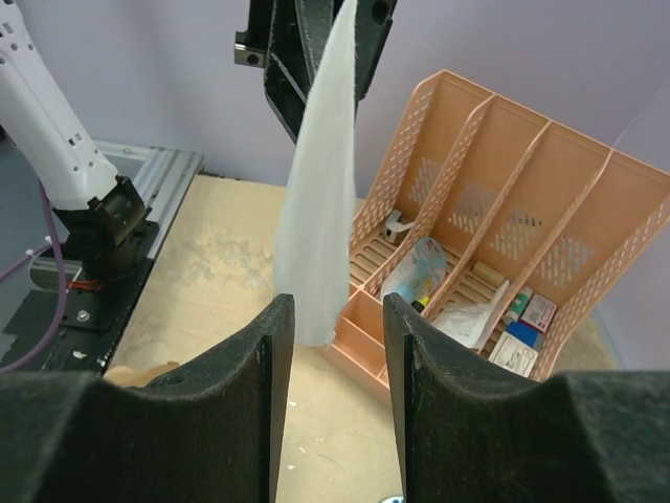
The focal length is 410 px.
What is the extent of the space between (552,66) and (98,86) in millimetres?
746

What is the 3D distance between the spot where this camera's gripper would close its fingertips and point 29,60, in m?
0.417

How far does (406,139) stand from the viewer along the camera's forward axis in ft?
1.987

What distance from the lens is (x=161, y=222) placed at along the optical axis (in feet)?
2.152

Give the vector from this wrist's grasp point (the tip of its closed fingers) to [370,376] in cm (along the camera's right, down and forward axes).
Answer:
(3.5, 12.9, 34.9)

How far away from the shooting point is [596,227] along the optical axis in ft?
1.819

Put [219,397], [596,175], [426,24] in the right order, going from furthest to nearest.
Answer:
[426,24]
[596,175]
[219,397]

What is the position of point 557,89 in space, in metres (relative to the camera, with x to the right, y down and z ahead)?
(0.352, -0.273, 0.665)

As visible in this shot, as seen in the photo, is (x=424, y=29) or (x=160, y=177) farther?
(x=160, y=177)

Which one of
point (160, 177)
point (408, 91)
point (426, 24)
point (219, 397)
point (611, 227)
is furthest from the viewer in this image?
point (160, 177)

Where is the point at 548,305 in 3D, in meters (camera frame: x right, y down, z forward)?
(0.329, 0.077, 0.653)

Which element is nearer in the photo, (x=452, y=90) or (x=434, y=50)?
(x=452, y=90)

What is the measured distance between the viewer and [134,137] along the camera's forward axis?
762 mm

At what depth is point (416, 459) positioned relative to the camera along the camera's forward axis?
3.33 inches

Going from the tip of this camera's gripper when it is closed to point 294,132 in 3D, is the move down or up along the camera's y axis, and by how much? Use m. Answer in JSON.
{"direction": "up", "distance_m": 0.079}

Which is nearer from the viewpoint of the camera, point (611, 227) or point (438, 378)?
point (438, 378)

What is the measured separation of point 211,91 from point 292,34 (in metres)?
0.551

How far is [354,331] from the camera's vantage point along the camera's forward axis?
0.521 m

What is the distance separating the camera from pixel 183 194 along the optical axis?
71.0 centimetres

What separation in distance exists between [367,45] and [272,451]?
170mm

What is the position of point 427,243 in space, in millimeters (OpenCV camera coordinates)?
(137, -21, 661)

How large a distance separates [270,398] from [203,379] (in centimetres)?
2.7

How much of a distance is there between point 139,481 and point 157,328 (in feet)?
1.786

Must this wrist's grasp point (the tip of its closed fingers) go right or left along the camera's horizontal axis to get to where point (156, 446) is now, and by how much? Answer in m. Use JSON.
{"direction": "left", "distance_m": 0.020}

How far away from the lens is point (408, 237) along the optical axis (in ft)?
1.945

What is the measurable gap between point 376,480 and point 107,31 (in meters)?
0.738

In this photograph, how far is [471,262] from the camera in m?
0.709
